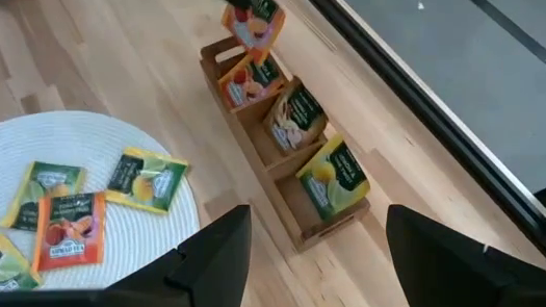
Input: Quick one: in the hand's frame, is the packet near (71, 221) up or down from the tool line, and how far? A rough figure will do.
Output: down by 13 cm
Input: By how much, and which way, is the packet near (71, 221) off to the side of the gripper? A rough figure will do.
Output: left by 25 cm
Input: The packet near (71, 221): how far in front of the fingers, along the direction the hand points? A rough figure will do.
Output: 21 cm
